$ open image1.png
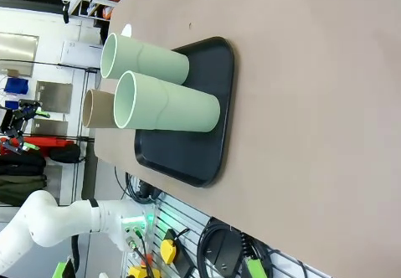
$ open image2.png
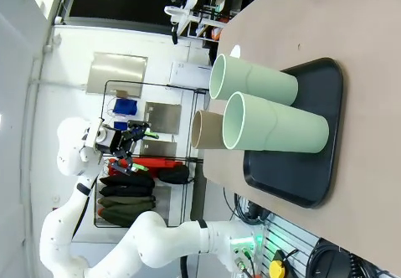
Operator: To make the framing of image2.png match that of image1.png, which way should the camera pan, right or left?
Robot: Right.
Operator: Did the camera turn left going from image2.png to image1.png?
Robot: No.
